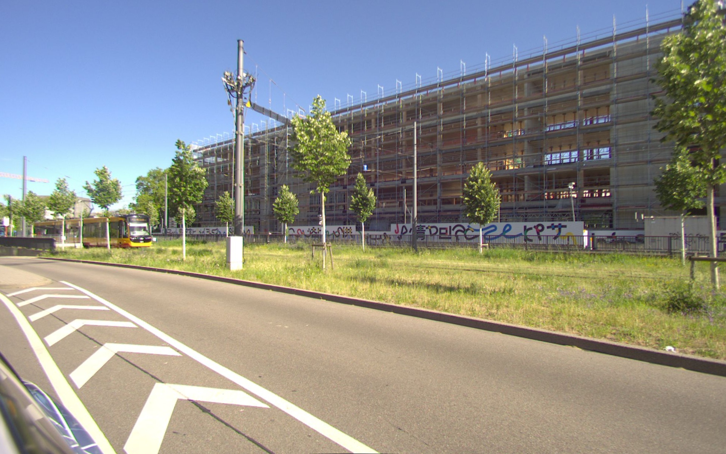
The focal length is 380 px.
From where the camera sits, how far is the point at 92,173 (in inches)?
990

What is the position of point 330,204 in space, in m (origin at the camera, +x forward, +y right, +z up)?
(58.54, -4.22, 3.24)

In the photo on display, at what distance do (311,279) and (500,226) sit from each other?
99.9 feet

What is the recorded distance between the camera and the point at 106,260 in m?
20.9

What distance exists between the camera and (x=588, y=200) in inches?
1523

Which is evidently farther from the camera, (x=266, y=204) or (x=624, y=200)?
(x=266, y=204)

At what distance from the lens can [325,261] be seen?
12575 mm

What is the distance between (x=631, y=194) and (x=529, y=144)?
37.6 ft

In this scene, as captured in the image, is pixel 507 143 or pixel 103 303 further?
pixel 507 143

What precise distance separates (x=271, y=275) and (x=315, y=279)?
1945mm

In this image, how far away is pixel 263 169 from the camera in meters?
72.3

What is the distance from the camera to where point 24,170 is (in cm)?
4116

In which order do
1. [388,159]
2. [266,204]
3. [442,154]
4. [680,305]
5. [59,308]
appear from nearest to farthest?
[680,305] < [59,308] < [442,154] < [388,159] < [266,204]

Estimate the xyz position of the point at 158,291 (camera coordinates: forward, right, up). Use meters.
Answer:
(9.73, -5.13, -1.65)

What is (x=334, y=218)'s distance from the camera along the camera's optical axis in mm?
58130

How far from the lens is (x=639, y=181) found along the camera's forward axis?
118ft

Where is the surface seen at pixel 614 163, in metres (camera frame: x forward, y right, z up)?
(35.94, 24.47, 5.74)

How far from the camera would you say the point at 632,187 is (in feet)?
120

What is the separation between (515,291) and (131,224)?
1505 inches

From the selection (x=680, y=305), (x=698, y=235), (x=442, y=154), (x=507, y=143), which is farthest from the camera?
(x=442, y=154)

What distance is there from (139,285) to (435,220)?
136ft

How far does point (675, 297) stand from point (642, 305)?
2.07 m

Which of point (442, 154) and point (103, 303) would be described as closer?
point (103, 303)
